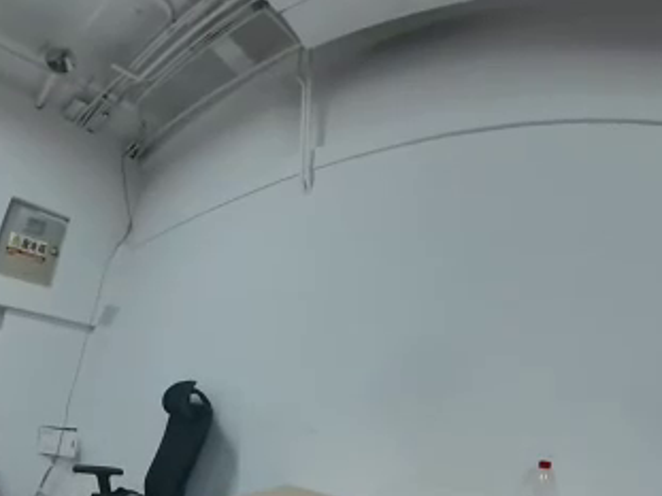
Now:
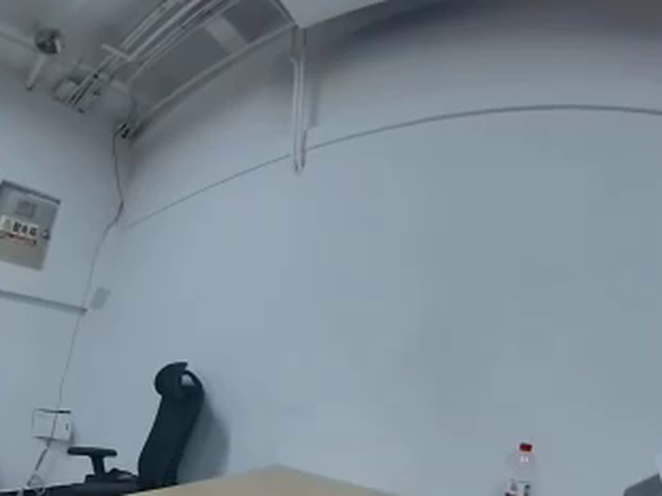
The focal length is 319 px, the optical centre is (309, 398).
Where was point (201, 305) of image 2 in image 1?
[209, 323]
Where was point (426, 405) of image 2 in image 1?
[440, 422]
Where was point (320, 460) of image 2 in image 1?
[331, 480]
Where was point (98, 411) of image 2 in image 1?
[105, 430]
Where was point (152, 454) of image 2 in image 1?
[159, 473]
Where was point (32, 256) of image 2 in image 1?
[41, 273]
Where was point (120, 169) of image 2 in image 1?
[128, 189]
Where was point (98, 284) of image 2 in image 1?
[107, 301]
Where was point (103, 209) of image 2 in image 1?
[112, 228]
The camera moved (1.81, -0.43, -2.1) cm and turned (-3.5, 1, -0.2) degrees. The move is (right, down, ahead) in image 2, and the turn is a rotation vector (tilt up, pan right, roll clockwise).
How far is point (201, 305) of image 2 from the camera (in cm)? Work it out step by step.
In image 1: (209, 323)
Lens distortion: small
With the camera's turn undone = (209, 323) rotated by (3.5, -1, 0.2) degrees = (201, 301)
Shift in y = 301 - 305 = -4 px, too small to triangulate
Estimated depth ~ 158.2 cm
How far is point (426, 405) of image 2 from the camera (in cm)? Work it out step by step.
In image 1: (440, 422)
Lens distortion: small
With the camera's turn undone = (440, 422) rotated by (3.5, -1, 0.2) degrees = (433, 403)
Shift in x = 433 - 426 = 7 px, too small to triangulate
Estimated depth ~ 99.7 cm
